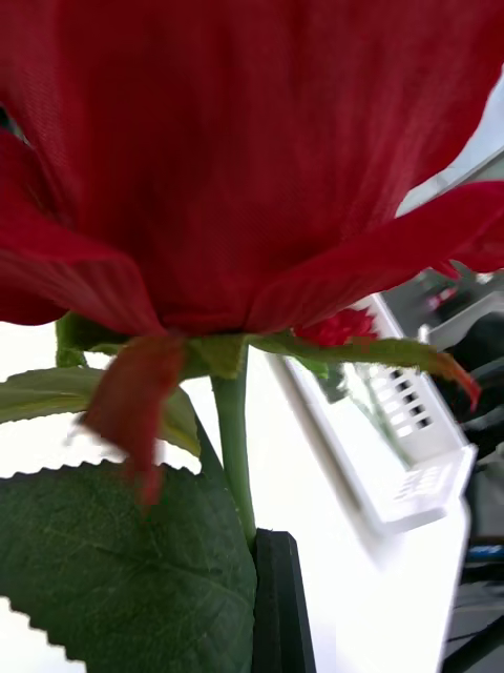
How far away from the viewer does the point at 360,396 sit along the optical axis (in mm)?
770

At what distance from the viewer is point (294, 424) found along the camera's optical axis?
1.893 ft

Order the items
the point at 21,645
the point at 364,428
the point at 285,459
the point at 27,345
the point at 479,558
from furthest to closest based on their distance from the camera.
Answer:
the point at 479,558, the point at 364,428, the point at 285,459, the point at 27,345, the point at 21,645

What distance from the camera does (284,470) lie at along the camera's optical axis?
0.511 meters

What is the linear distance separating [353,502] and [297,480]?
0.122m

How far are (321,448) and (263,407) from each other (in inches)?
4.87

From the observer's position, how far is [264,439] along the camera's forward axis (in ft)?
1.684

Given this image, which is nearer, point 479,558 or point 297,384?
point 297,384

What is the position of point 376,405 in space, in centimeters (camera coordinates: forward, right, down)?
(79.6, 24.5, 13.2)

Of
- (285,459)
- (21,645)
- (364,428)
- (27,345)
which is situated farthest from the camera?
(364,428)

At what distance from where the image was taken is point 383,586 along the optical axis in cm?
54.0

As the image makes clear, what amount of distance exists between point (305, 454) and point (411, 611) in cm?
26.0

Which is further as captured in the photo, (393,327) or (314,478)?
(393,327)

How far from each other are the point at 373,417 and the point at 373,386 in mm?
67

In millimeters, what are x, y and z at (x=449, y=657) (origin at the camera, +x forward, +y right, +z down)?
(1003, 492, 790)

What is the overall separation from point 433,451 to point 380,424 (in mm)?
104

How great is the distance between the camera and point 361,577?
20.26 inches

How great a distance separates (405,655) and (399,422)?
37.1cm

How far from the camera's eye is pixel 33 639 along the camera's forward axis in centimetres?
25.3

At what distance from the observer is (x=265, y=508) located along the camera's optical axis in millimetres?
454

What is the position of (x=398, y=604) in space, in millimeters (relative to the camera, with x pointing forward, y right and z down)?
(544, 198, 357)

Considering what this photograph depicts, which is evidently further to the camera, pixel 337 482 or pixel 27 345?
pixel 337 482

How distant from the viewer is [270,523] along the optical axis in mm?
448
